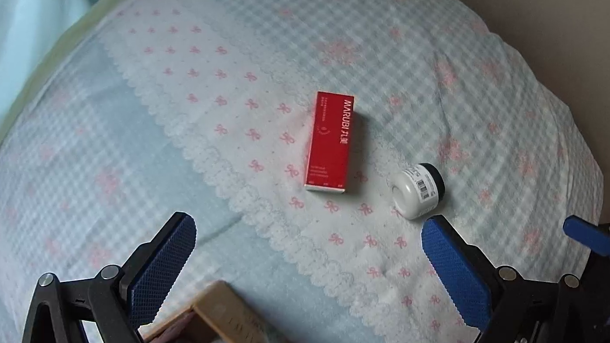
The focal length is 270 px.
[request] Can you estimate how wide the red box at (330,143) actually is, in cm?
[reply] 4.1 centimetres
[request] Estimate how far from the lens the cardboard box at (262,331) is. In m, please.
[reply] 0.223 metres
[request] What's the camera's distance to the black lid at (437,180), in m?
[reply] 0.260 metres
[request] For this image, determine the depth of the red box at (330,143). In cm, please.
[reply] 27.6 centimetres
